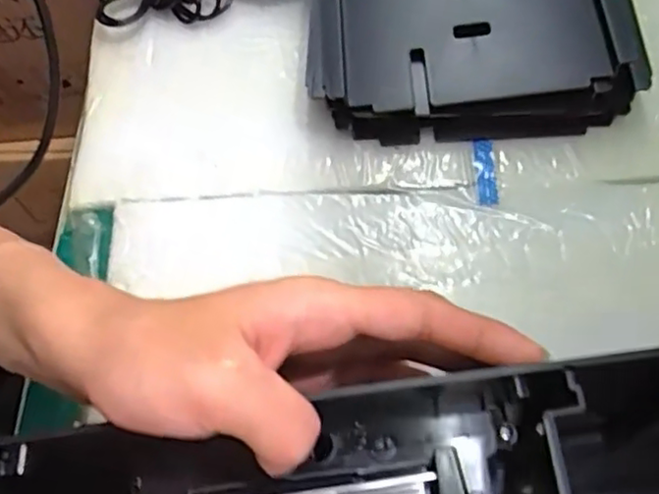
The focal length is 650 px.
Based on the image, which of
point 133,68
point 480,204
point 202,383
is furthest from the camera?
point 133,68

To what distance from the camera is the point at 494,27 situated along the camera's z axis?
1.314 ft

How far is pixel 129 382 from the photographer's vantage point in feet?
0.661

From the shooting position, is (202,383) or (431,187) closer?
(202,383)

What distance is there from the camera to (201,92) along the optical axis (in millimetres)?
455

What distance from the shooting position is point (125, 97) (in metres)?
0.460

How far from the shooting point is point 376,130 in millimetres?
403

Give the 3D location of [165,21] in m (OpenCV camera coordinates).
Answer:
(-0.117, -0.164, 0.480)

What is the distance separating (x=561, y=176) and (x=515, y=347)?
0.671 feet

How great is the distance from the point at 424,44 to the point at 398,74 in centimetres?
2.6

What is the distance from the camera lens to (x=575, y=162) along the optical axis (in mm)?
390

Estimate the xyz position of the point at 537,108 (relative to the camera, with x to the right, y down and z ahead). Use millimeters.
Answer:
(128, -85, 383)

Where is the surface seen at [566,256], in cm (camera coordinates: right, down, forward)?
(13.7, 0.6, 36.3)

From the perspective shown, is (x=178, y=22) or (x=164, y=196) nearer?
(x=164, y=196)

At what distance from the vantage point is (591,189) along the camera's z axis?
1.242 feet

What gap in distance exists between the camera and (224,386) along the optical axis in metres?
0.193

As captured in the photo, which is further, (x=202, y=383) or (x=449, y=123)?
(x=449, y=123)

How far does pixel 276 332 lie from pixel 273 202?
0.644 feet

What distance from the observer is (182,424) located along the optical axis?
0.657 ft

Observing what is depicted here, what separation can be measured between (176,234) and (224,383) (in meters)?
0.236

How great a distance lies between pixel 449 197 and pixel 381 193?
41 millimetres

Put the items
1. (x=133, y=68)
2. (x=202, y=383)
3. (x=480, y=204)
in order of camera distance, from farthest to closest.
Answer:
(x=133, y=68) > (x=480, y=204) > (x=202, y=383)
